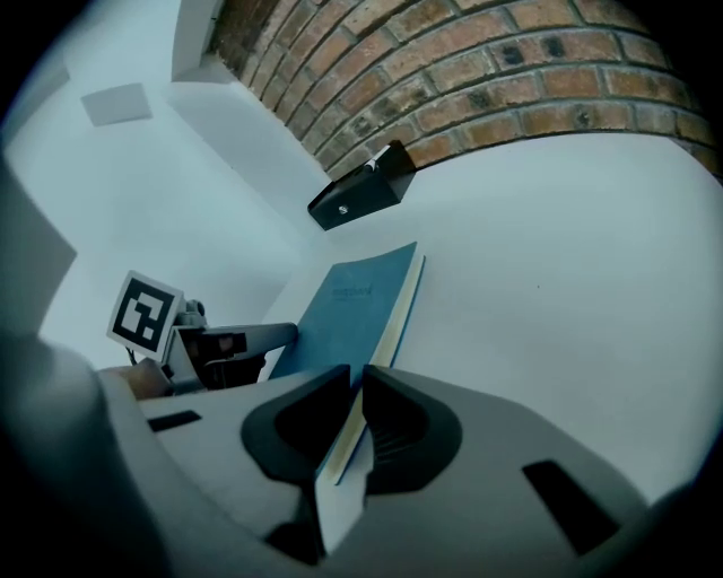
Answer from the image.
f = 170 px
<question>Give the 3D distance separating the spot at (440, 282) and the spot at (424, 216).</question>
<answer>about 0.119 m</answer>
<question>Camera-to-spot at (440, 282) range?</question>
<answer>about 0.143 m</answer>
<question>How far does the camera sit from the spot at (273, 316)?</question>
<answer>about 0.329 m</answer>
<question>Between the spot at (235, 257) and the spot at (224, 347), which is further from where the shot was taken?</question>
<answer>the spot at (235, 257)</answer>
